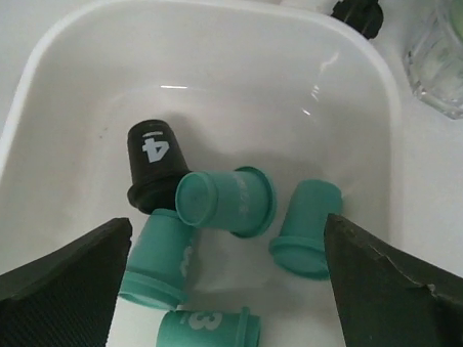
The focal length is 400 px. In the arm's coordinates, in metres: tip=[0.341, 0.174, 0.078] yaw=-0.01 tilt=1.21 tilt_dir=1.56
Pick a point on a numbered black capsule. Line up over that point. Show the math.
Numbered black capsule: pixel (157, 162)
Going straight down, the gripper lands at: (217, 257)
Offset right in the picture ≈ -0.029 m
Offset up in the picture ≈ 0.042 m
Picture right, in the arm's axes = (cos(yaw), sin(yaw)) = (cos(-0.01), sin(-0.01)) = (1.000, -0.010)
Picture up, in the arm's axes = (-sin(yaw), cos(yaw)) = (0.010, 1.000)
Move = offset right × picture right + offset up × picture up = -0.029 × (1.000, -0.010) + 0.042 × (0.010, 1.000) = (-0.029, 0.042) m
Goal = tip + move = (0.341, 0.174) + (-0.029, 0.042) = (0.312, 0.216) m
Length of the move = √((-0.029)² + 0.042²) = 0.051 m
Lined up before moving (within 0.02 m)? 0.051 ≥ 0.02, so no
